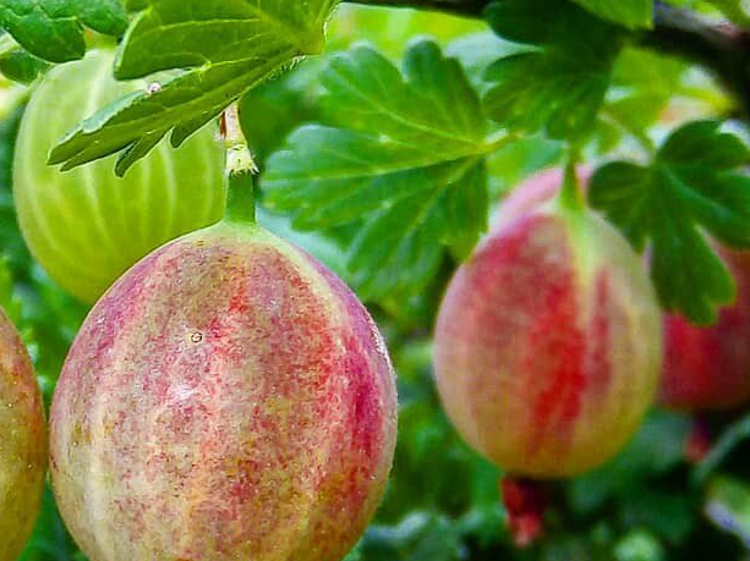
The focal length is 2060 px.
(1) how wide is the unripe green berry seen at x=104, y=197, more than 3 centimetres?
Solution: No.
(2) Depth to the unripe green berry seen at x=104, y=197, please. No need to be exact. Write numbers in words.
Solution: Fifteen centimetres.
